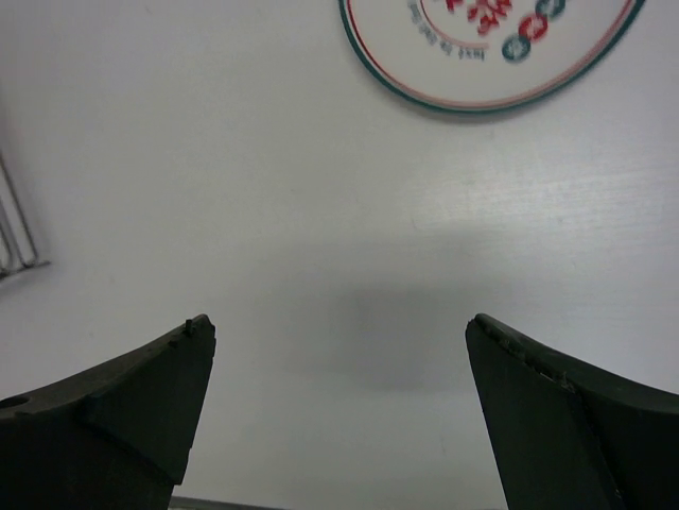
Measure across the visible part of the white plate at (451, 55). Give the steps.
Real span ~ 15.4 cm
Edges: (359, 56), (602, 56)
Span in the image = 602 - 359 = 243 px
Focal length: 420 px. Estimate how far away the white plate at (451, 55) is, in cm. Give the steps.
Depth = focal length * real span / span in the image = 420 * 15.4 / 243 = 26.6 cm
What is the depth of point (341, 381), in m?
0.329
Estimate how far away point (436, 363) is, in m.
0.308
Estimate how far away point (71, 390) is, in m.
0.081
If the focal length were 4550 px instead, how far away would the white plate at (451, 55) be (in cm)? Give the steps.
Depth = focal length * real span / span in the image = 4550 * 15.4 / 243 = 288.4 cm
